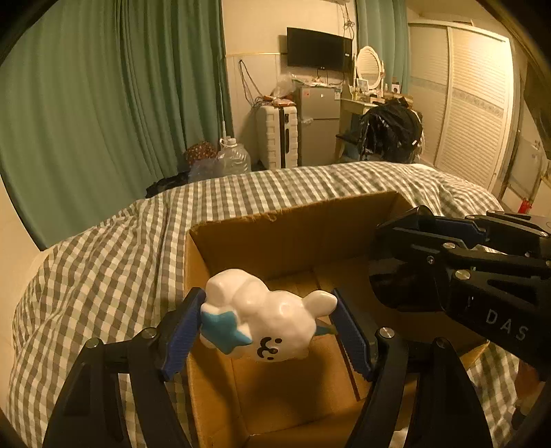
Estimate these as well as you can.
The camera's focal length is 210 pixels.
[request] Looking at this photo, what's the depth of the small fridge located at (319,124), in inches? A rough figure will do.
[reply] The depth is 65 in.
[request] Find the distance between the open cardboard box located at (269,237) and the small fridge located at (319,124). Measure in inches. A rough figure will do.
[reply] I'd say 71 in.
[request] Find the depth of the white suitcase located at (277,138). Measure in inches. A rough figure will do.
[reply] That's 63 in.
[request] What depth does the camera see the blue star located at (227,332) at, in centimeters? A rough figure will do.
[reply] 9 cm, roughly.
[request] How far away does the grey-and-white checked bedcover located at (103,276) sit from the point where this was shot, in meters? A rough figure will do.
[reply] I'd say 0.18 m.
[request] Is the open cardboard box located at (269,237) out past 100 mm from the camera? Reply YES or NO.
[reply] YES
